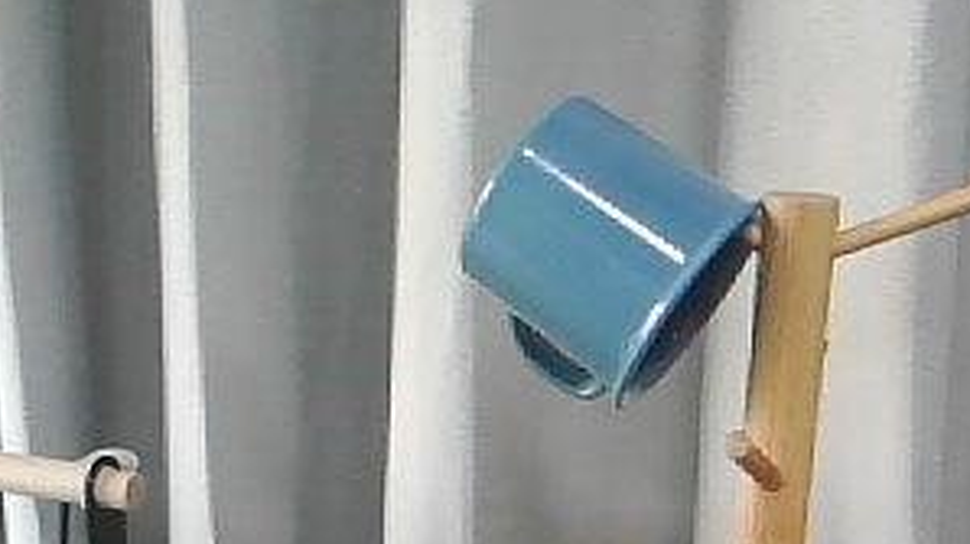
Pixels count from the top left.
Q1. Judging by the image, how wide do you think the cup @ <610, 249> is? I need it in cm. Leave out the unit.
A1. 7.6

